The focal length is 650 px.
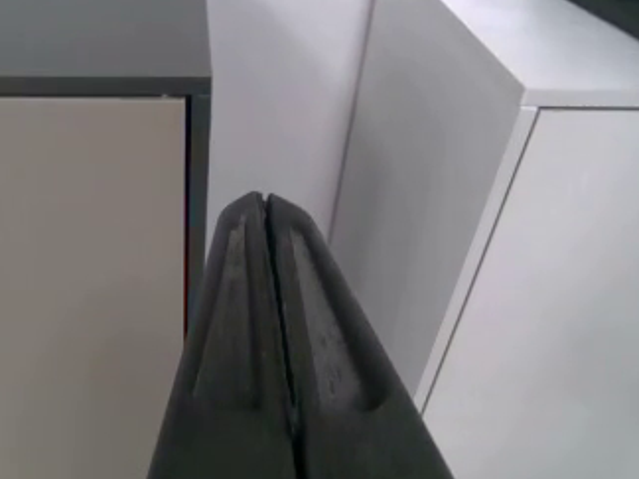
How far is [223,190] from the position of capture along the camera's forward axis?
67.5cm

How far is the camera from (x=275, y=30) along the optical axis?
579 millimetres

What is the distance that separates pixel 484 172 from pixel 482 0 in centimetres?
13.2

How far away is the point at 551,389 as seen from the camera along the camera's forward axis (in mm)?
499

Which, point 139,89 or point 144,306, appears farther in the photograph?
point 144,306

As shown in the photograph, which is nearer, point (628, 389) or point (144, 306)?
point (144, 306)

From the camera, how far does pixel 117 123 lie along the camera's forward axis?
0.304 metres

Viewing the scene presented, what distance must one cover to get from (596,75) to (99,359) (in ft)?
1.069

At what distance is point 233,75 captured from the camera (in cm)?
59.8

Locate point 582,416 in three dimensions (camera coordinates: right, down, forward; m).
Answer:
(0.194, 0.134, 0.532)

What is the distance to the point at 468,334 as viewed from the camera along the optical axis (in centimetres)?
44.1

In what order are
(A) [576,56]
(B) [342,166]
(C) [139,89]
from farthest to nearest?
1. (B) [342,166]
2. (A) [576,56]
3. (C) [139,89]

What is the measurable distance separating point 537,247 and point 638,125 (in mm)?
83

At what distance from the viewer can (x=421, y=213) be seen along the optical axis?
18.68 inches

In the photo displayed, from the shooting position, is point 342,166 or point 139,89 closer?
point 139,89

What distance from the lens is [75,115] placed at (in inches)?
11.78

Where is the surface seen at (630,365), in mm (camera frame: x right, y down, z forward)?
(212, 88, 496)

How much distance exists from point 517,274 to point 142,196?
226mm

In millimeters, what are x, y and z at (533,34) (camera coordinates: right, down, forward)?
(117, -116, 395)

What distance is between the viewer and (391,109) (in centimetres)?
53.3

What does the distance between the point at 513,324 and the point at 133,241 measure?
248 mm

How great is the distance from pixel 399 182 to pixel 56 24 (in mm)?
276

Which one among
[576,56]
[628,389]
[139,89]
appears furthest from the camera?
[628,389]
